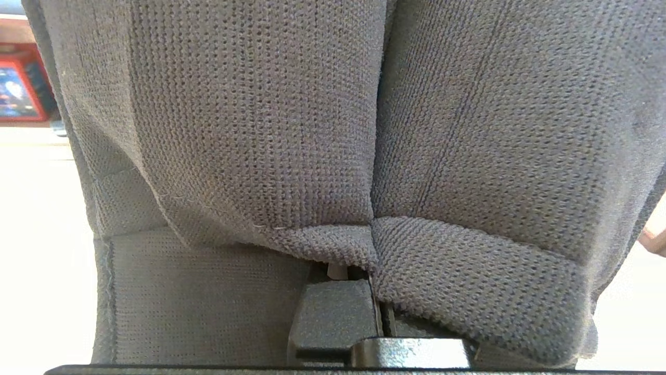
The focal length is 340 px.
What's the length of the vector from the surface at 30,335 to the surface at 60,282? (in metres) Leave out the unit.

0.124

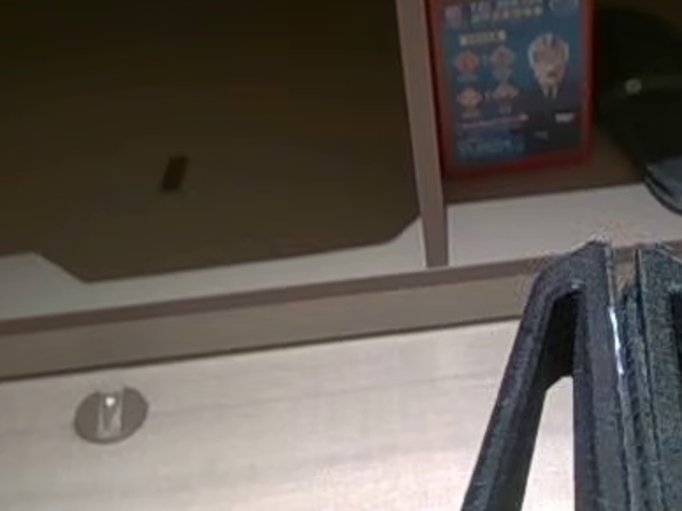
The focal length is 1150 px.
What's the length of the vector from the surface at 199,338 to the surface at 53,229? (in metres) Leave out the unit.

0.160

